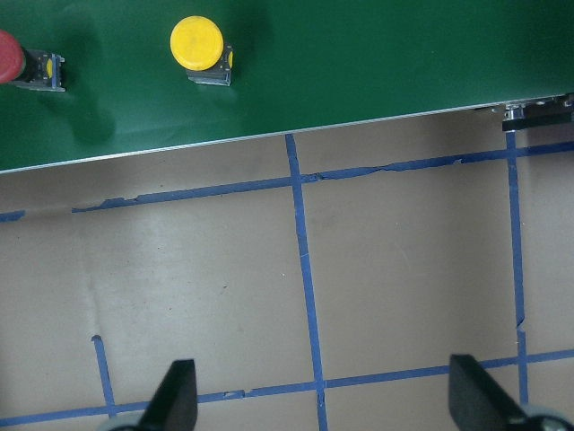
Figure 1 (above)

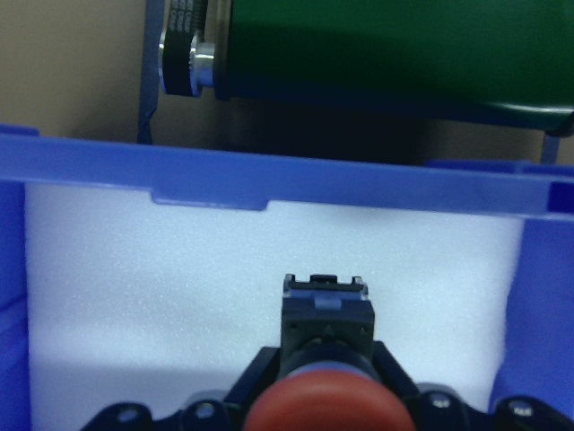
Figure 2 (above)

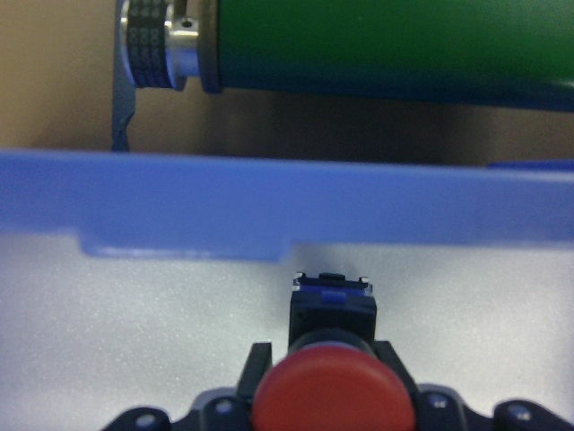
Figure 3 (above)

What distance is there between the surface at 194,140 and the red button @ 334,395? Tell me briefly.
Approximately 13.1 cm.
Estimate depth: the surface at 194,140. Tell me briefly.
It's 19.4 cm away.
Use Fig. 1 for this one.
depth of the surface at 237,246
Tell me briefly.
That's 46.5 cm.
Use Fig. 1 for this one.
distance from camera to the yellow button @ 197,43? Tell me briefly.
It's 32.5 cm away.
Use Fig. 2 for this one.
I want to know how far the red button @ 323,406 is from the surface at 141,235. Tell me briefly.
Roughly 15.1 cm.
